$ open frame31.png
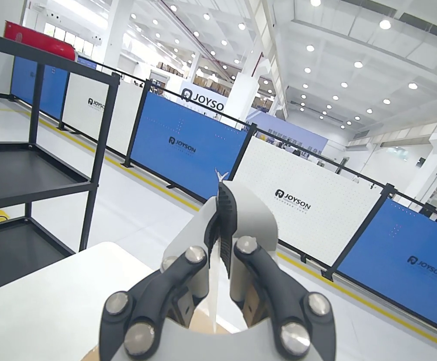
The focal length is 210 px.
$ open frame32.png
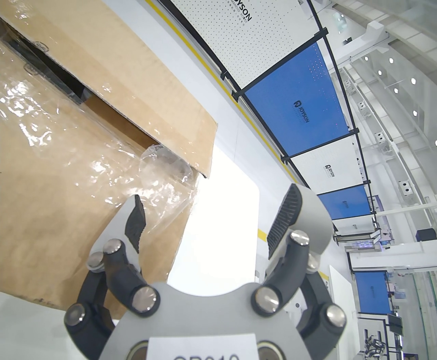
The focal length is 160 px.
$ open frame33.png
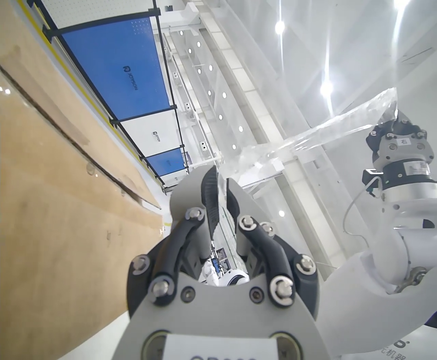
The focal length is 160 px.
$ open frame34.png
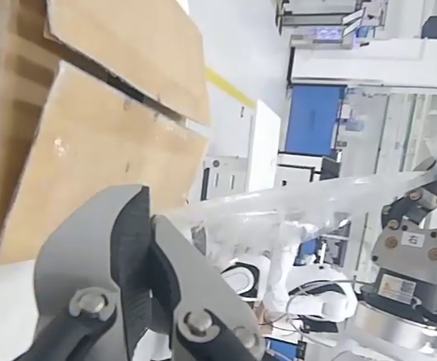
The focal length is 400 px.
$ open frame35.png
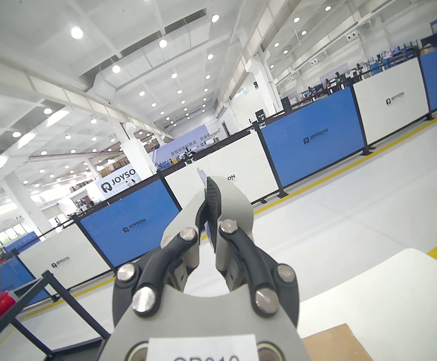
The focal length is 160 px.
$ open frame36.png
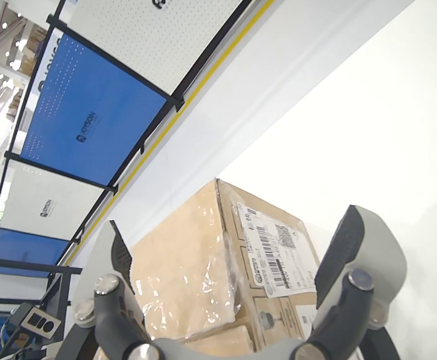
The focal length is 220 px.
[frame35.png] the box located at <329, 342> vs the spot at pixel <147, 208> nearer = the box located at <329, 342>
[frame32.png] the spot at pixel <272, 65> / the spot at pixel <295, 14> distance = 0.50 m
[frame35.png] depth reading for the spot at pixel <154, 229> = 2.43 m
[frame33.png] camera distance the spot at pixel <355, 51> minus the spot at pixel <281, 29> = -1.03 m
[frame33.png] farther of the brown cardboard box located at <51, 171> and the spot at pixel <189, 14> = the spot at pixel <189, 14>
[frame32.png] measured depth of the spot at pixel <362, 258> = 4.54 m
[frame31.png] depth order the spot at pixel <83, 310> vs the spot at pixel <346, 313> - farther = the spot at pixel <346, 313>
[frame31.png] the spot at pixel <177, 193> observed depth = 2.86 m
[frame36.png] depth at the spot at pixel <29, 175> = 2.60 m
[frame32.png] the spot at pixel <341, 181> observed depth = 3.26 m
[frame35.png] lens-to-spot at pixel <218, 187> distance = 0.11 m
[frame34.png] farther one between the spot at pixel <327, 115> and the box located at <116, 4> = the spot at pixel <327, 115>
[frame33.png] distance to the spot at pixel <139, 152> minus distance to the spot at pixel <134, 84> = 1.51 m
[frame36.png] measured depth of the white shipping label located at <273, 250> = 0.21 m
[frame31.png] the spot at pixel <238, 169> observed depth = 2.38 m
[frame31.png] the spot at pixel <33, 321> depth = 0.39 m
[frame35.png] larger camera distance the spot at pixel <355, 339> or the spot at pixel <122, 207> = the spot at pixel <122, 207>
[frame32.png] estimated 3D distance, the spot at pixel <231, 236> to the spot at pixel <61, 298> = 0.40 m
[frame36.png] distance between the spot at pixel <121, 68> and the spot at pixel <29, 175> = 1.65 m
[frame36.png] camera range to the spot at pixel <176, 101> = 2.36 m
